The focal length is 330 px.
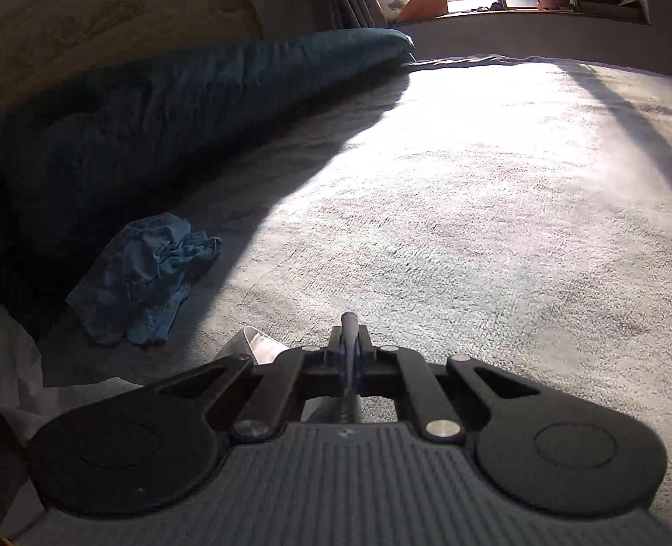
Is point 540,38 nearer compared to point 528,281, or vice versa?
point 528,281

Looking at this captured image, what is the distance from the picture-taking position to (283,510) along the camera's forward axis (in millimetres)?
40

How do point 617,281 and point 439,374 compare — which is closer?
point 439,374

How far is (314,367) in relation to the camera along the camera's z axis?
0.304 ft

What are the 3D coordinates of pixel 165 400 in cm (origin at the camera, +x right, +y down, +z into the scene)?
(-3.9, 2.9, 6.4)

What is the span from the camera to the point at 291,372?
81 mm

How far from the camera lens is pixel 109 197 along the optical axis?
1.524 ft

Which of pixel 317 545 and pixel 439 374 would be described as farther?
pixel 439 374

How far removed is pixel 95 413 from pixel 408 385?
7.5 cm

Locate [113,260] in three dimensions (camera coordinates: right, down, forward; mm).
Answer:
(-323, -16, 393)

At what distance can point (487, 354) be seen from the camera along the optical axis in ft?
0.58

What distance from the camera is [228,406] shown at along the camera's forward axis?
0.07m

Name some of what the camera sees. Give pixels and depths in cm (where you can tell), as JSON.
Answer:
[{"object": "shirt", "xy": [263, 347]}, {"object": "dark teal pillow", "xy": [210, 100], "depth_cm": 52.8}, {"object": "crumpled blue cloth", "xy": [145, 279], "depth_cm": 34.3}, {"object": "bed cover", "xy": [471, 204]}]

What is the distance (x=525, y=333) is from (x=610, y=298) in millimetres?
71

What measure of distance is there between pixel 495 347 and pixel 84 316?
1.620 ft

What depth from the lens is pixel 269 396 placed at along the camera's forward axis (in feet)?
0.23

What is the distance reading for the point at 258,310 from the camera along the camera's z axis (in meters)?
0.28

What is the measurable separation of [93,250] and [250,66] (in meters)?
0.48
